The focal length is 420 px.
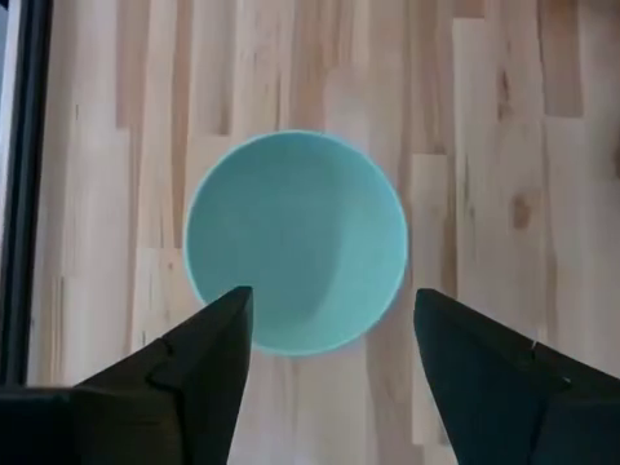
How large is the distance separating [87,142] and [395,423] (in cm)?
39.7

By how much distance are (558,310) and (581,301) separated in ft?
0.082

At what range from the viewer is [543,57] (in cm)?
42.8

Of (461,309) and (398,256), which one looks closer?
(461,309)

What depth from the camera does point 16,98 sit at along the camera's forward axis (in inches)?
15.33

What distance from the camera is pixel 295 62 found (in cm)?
41.7

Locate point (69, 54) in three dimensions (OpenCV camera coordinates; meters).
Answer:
(-0.238, -0.175, 0.407)

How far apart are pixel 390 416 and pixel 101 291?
0.968ft

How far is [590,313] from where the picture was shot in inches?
15.95

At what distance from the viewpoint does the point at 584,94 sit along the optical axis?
426 millimetres

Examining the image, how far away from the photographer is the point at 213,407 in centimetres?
7.5

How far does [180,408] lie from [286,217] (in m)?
0.287

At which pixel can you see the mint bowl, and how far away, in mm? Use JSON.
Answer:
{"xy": [295, 239], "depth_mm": 351}

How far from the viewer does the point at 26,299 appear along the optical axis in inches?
14.90

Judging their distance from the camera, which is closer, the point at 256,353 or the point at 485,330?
the point at 485,330

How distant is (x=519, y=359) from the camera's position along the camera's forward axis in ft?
0.221

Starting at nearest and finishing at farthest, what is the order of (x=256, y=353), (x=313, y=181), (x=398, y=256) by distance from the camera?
(x=398, y=256) → (x=313, y=181) → (x=256, y=353)

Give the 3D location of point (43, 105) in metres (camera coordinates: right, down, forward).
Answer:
(-0.260, -0.124, 0.401)
